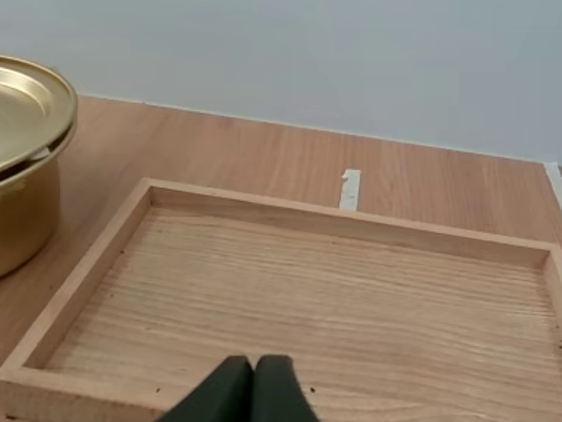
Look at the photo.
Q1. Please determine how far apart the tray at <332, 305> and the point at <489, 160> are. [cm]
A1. Around 23.4 cm, point to point.

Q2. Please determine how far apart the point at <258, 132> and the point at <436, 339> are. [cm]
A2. Around 25.0 cm, point to point.

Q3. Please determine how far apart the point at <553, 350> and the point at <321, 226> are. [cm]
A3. Around 14.7 cm, point to point.

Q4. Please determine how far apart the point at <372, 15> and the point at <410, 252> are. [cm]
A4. Around 19.1 cm, point to point.

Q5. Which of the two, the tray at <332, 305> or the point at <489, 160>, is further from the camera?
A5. I'd go with the point at <489, 160>.

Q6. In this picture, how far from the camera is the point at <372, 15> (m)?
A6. I'd say 0.423 m.

